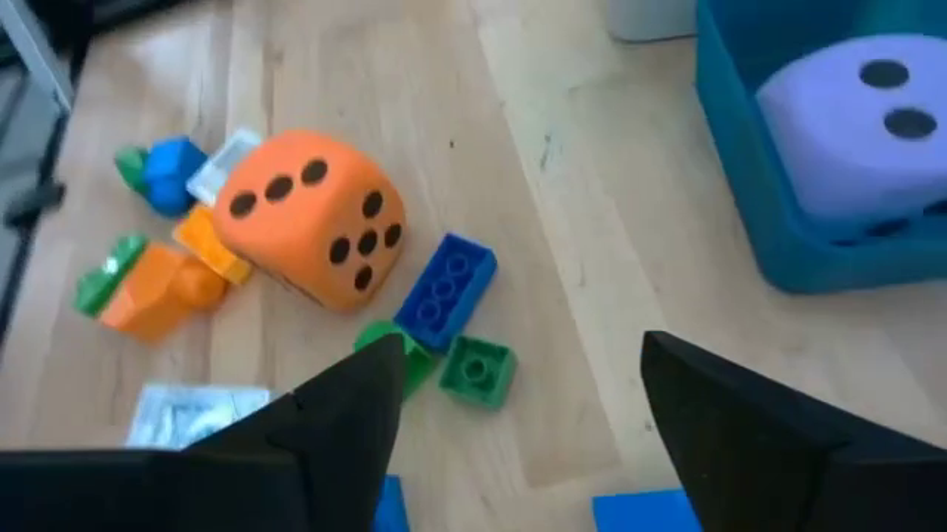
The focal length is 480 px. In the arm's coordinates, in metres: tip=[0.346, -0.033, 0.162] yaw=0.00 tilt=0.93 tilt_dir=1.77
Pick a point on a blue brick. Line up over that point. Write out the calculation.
Blue brick: pixel (447, 288)
Where the gripper would land: (575, 458)
Offset right in the picture ≈ -0.062 m
Offset up in the picture ≈ 0.091 m
Picture right, in the arm's axes = (cos(yaw), sin(yaw)) = (cos(0.00), sin(0.00)) = (1.000, 0.000)
Picture up, in the arm's axes = (-sin(yaw), cos(yaw)) = (0.000, 1.000)
Move = offset right * picture right + offset up * picture up = -0.062 * (1.000, 0.000) + 0.091 * (0.000, 1.000) = (-0.062, 0.091) m
Goal = tip + move = (0.346, -0.033) + (-0.062, 0.091) = (0.284, 0.058) m
Distance to move = sqrt((-0.062)^2 + 0.091^2) = 0.110 m
Lined up to begin with (within 0.02 m)? 0.110 >= 0.02, so no
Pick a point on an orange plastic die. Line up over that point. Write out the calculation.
Orange plastic die: pixel (308, 210)
Where the gripper would land: (575, 458)
Offset right in the picture ≈ -0.117 m
Offset up in the picture ≈ 0.110 m
Picture right, in the arm's axes = (cos(yaw), sin(yaw)) = (cos(0.00), sin(0.00)) = (1.000, 0.000)
Picture up, in the arm's axes = (-sin(yaw), cos(yaw)) = (0.000, 1.000)
Move = offset right * picture right + offset up * picture up = -0.117 * (1.000, 0.000) + 0.110 * (0.000, 1.000) = (-0.117, 0.110) m
Goal = tip + move = (0.346, -0.033) + (-0.117, 0.110) = (0.229, 0.077) m
Distance to move = sqrt((-0.117)^2 + 0.110^2) = 0.161 m
Lined up to begin with (within 0.02 m)? 0.161 >= 0.02, so no
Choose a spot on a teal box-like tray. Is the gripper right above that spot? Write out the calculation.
Teal box-like tray: pixel (770, 209)
Where the gripper would land: (575, 458)
Offset right in the picture ≈ 0.104 m
Offset up in the picture ≈ 0.097 m
Picture right, in the arm's axes = (cos(yaw), sin(yaw)) = (cos(0.00), sin(0.00)) = (1.000, 0.000)
Picture up, in the arm's axes = (-sin(yaw), cos(yaw)) = (0.000, 1.000)
Move = offset right * picture right + offset up * picture up = 0.104 * (1.000, 0.000) + 0.097 * (0.000, 1.000) = (0.104, 0.097) m
Goal = tip + move = (0.346, -0.033) + (0.104, 0.097) = (0.450, 0.064) m
Distance to move = sqrt(0.104^2 + 0.097^2) = 0.142 m
Lined up (within 0.02 m)? 0.142 >= 0.02, so no
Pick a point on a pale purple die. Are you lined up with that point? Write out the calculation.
Pale purple die: pixel (861, 130)
Where the gripper would land: (575, 458)
Offset right in the picture ≈ 0.132 m
Offset up in the picture ≈ 0.105 m
Picture right, in the arm's axes = (cos(yaw), sin(yaw)) = (cos(0.00), sin(0.00)) = (1.000, 0.000)
Picture up, in the arm's axes = (-sin(yaw), cos(yaw)) = (0.000, 1.000)
Move = offset right * picture right + offset up * picture up = 0.132 * (1.000, 0.000) + 0.105 * (0.000, 1.000) = (0.132, 0.105) m
Goal = tip + move = (0.346, -0.033) + (0.132, 0.105) = (0.478, 0.072) m
Distance to move = sqrt(0.132^2 + 0.105^2) = 0.169 m
Lined up (within 0.02 m)? 0.169 >= 0.02, so no
